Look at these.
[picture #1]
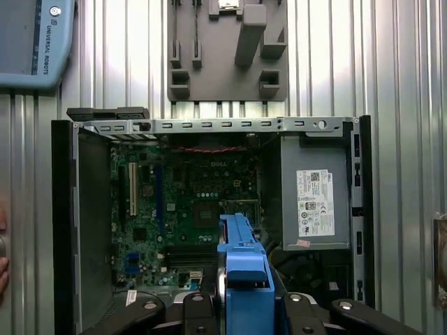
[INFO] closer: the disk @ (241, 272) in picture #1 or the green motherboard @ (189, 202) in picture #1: the disk
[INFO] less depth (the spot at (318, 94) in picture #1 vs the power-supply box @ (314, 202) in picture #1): the power-supply box @ (314, 202) in picture #1
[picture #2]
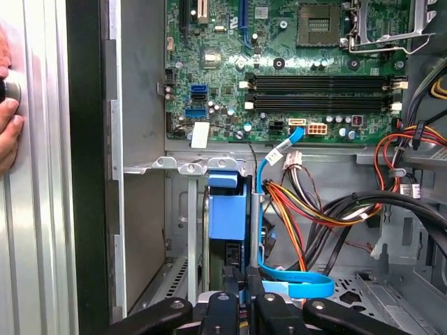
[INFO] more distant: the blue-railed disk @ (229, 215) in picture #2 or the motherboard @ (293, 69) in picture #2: the motherboard
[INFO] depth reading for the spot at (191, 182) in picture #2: 6.5 in
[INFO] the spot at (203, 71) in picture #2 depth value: 11.6 in
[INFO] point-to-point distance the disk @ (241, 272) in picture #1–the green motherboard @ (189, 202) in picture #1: 13.7 in
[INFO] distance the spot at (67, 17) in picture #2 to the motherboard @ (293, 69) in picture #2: 8.4 in
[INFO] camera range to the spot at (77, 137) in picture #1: 12.2 in
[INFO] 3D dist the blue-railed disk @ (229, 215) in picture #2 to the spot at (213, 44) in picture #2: 8.1 in
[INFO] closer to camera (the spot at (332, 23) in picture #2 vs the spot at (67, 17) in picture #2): the spot at (67, 17) in picture #2
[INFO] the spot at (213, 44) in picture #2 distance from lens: 11.5 in
